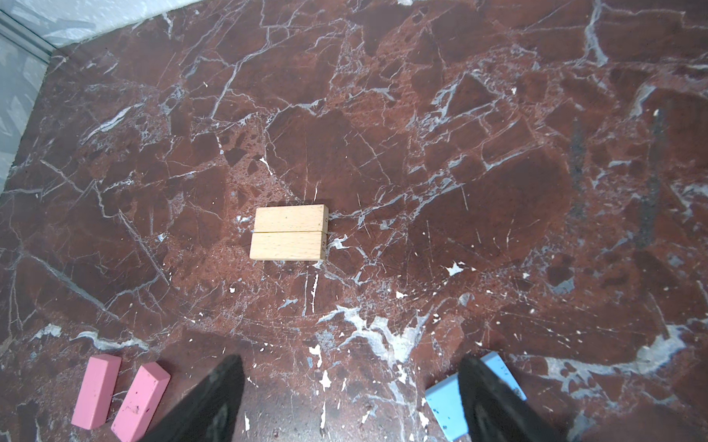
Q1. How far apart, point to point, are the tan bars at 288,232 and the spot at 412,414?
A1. 7in.

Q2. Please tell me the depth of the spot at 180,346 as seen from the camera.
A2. 11in.

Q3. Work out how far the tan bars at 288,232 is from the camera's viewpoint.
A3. 10in.

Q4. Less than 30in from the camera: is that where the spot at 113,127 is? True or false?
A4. True.

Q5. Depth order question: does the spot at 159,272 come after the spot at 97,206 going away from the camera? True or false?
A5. False.

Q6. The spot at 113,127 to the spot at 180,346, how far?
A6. 13in.

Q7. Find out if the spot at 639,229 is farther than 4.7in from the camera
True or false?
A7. True.

